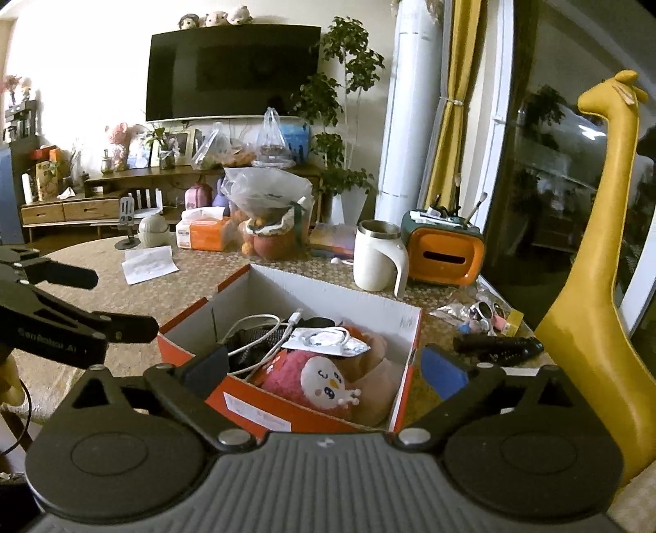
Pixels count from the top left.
**Question:** What's the range from the camera to the pink plush toy at pixel <312, 381> (m)? A rough figure will do.
**Answer:** 0.29 meters.

**Question:** In terms of distance to the camera, which is greater: the white packet at pixel <328, 340> or pixel <311, 315>?
**Answer:** Pixel <311, 315> is the more distant one.

**Question:** Determine whether pixel <102, 282> or the black remote at pixel <498, 347> is closer to the camera.
**Answer:** It looks like the black remote at pixel <498, 347> is nearer.

**Question:** Tell me how far it is between pixel <311, 315> and the black remote at pixel <498, 347>. (in m) A rough figure will do.
**Answer:** My estimate is 0.33 meters.

**Question:** Would you say pixel <314, 135> lies more than 0.92 meters from where the camera is? Return a boolean.
**Answer:** True

**Question:** Would you say pixel <455, 91> or pixel <365, 197> is farther from the camera?
**Answer:** Pixel <365, 197>.

**Question:** Say how far the pink plush toy at pixel <312, 381> is from the white packet at pixel <328, 340>. (in m) A rough figure will do.
**Answer:** I'd say 0.08 meters.

